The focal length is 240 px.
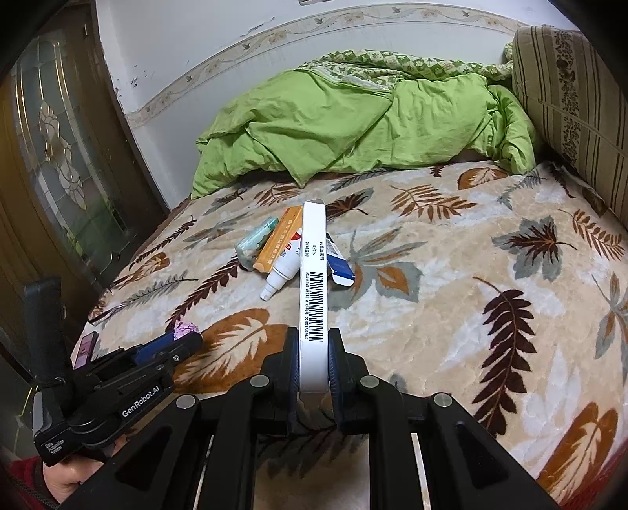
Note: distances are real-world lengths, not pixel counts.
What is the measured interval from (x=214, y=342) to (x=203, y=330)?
1.26 inches

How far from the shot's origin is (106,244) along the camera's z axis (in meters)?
0.74

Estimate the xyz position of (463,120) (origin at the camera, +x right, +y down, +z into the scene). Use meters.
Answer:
(0.366, -0.358, 0.402)

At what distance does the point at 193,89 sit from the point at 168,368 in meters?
1.12

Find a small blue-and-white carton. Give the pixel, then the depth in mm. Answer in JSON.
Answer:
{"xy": [340, 265], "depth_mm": 274}

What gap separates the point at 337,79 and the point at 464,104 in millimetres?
343

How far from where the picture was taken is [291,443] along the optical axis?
0.15 meters

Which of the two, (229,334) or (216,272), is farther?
(216,272)

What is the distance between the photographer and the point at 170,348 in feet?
0.54

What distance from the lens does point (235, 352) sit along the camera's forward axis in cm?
23.8

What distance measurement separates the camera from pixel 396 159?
0.51 m

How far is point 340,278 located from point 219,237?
28.9 centimetres

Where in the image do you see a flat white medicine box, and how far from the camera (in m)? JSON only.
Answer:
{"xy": [313, 283], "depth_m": 0.123}

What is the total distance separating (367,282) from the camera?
0.892 feet

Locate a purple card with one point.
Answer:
[84,347]

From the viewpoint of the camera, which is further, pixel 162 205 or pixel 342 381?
pixel 162 205

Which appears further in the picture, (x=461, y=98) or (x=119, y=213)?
(x=119, y=213)

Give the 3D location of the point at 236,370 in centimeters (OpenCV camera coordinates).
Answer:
(-7.3, 9.9, 21.8)

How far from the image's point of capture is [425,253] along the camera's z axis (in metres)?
0.28

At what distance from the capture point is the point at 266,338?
24.5 centimetres
